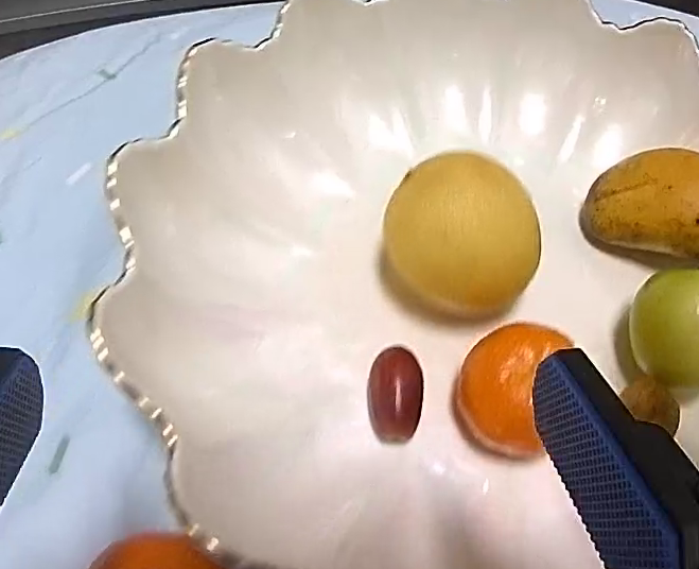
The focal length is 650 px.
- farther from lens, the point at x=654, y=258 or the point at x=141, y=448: The point at x=654, y=258.
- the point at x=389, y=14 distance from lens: 28 cm.
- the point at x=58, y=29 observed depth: 48 cm.
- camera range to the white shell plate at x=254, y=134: 26 cm.
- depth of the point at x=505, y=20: 29 cm.
